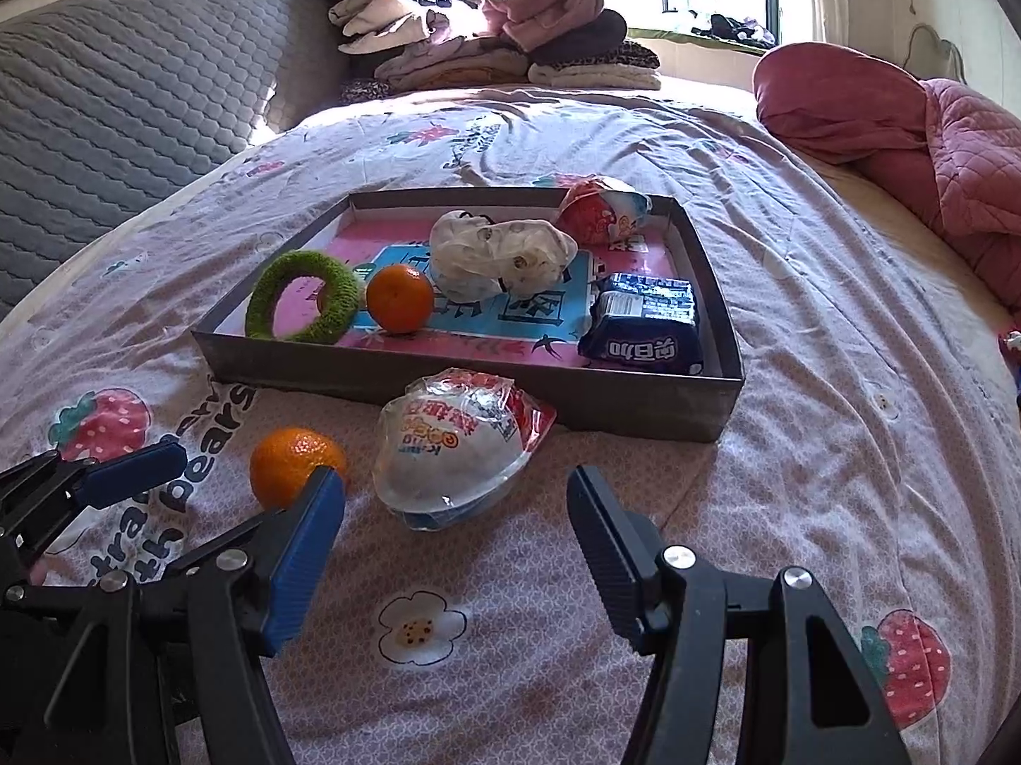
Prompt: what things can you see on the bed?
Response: a shallow box, oranges, wrapped plastic eggs, a green ring, a scrunchie, a blue packet, folded fabric and a pink quilt

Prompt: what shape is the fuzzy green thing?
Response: it's shaped like a ring.

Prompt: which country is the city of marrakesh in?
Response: marrakesh is in morocco.

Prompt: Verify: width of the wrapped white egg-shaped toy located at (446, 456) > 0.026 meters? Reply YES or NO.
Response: YES

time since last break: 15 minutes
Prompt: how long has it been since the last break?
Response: 15 minutes

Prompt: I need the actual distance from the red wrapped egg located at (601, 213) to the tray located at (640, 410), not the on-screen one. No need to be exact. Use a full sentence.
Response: The tray located at (640, 410) lies at a distance from the red wrapped egg located at (601, 213) of about 0.16 meters.

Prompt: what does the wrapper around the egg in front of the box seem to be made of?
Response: clear, shiny plastic

